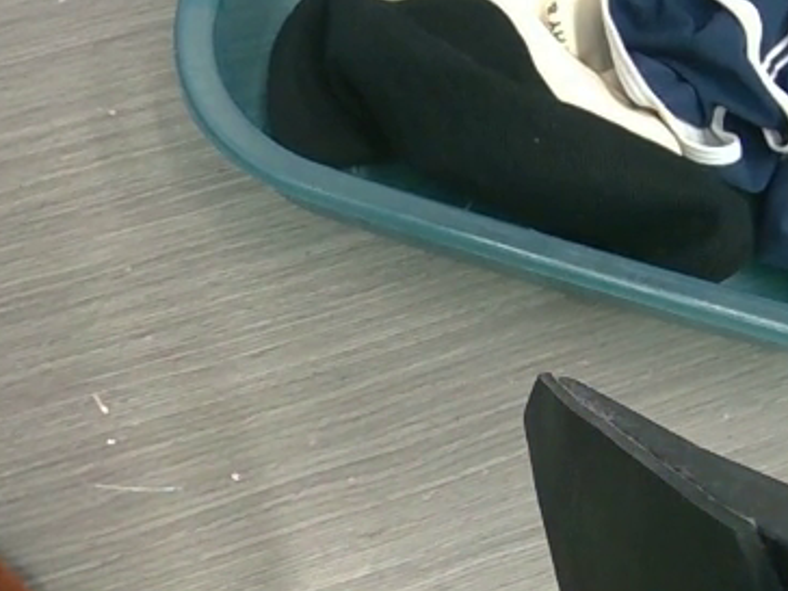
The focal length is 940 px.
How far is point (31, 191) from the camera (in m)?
0.45
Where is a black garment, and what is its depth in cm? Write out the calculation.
Position in the image: (403, 81)
Edge pixels: (276, 41), (718, 178)
Size in the image = sqrt((718 - 276)^2 + (178 - 41)^2) = 463 px
Real size ≈ 20.1 cm
Depth = focal length * real size / size in the image = 940 * 20.1 / 463 = 40.8 cm
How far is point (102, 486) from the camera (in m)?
0.40
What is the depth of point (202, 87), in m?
0.37
